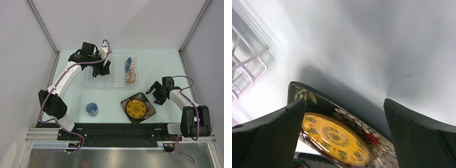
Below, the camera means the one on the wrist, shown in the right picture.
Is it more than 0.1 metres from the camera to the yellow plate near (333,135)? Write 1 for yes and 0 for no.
1

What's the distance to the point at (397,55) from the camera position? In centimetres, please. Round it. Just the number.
12

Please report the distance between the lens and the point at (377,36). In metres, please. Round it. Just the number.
0.12

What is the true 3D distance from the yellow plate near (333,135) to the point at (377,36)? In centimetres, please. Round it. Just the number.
19

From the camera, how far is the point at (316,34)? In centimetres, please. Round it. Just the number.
14

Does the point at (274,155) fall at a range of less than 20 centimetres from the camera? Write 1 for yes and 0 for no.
1

